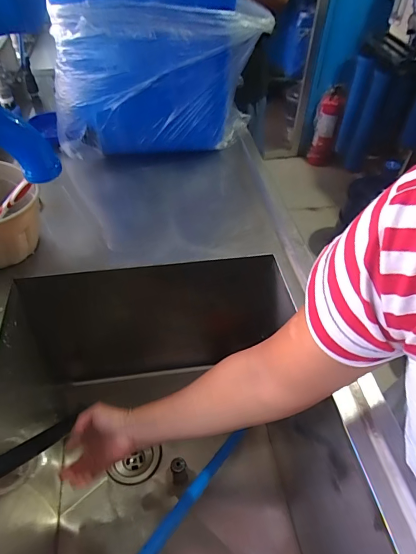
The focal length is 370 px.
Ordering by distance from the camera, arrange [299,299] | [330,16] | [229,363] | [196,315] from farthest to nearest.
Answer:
1. [330,16]
2. [196,315]
3. [299,299]
4. [229,363]

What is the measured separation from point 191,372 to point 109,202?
1.380 ft

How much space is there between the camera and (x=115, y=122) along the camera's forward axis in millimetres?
735

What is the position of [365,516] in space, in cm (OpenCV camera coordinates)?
(16.9, 26.0, 40.3)

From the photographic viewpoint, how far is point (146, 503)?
67.4cm

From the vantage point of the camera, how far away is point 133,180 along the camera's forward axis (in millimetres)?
773

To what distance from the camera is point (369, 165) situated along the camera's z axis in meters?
2.232

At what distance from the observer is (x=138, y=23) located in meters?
0.617

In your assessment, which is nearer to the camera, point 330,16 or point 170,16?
point 170,16

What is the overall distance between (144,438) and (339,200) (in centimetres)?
196.7

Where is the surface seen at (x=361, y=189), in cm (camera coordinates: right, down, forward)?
(69.3, -39.6, 175.9)

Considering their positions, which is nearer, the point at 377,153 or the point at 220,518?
the point at 220,518

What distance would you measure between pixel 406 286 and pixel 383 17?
252.2cm

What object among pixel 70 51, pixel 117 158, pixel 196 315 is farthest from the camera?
pixel 196 315

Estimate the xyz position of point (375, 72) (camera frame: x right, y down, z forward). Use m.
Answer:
(0.754, -0.928, 1.776)

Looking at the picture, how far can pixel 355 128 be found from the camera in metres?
2.003

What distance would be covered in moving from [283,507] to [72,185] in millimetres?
778

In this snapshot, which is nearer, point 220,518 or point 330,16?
point 220,518

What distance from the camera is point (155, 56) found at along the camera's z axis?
0.650m

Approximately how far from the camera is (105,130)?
0.752 metres

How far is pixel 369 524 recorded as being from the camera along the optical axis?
0.396 metres

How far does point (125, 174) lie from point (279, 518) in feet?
2.433

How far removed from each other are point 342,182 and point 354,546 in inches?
81.44
